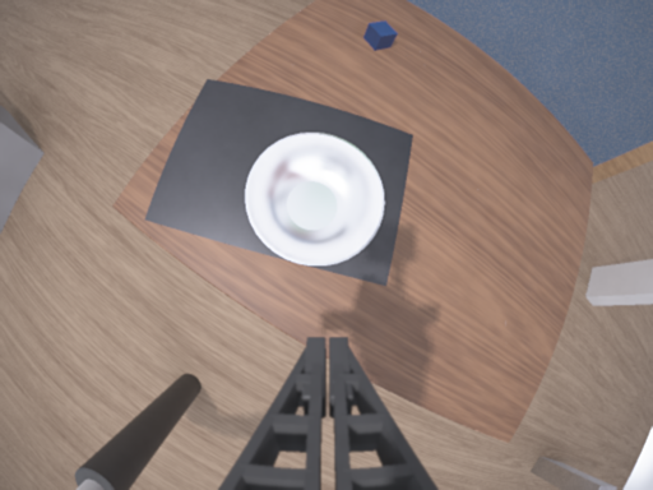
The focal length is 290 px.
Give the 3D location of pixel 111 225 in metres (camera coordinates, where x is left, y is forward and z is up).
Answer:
(0.815, 0.904, 0.075)

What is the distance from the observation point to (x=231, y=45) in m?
1.093

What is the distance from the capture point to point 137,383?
0.837m

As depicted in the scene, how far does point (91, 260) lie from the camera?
0.870m

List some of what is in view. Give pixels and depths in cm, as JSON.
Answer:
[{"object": "cube", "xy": [380, 35], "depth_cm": 42.1}, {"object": "bowl", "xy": [314, 199], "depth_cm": 39.3}]

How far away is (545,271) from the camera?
0.454m

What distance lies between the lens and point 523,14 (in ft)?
1.229

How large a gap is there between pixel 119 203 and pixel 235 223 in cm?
18.5

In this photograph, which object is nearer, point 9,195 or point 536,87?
point 536,87

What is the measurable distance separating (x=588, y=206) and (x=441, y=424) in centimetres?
98.6

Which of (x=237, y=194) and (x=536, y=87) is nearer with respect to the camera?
(x=237, y=194)

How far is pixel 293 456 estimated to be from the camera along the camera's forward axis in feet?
2.927

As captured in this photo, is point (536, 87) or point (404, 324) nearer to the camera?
point (404, 324)

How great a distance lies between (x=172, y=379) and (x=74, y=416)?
0.570 metres

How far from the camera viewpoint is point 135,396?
82.7cm

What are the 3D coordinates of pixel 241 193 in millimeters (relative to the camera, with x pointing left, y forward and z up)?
(115, 382, 70)

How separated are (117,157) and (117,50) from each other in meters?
0.687

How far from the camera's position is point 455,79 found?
0.483 metres
